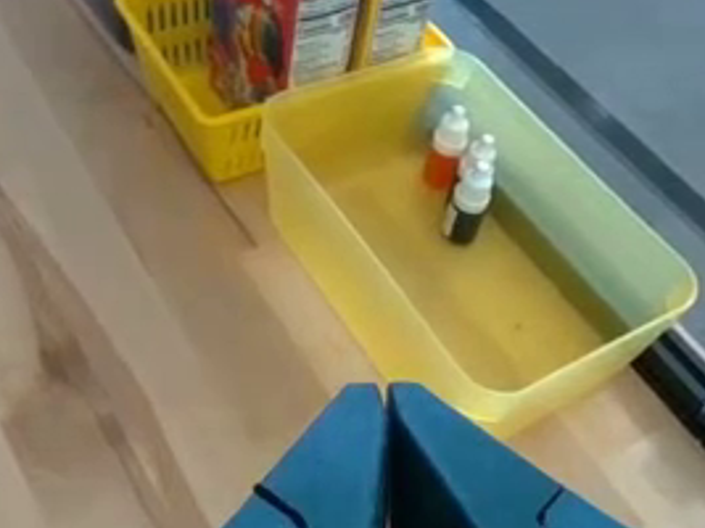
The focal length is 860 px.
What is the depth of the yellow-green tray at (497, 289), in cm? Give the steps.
Physical size ≈ 14.0 cm
Edges: (351, 334), (553, 133)
Apparent size = √((553 − 351)² + (334 − 133)²) = 285 px
Distance = focal length × physical size / apparent size = 860 × 14.0 / 285 = 42.2 cm
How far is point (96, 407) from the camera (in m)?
0.363
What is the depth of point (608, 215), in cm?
39.7
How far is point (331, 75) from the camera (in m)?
0.435
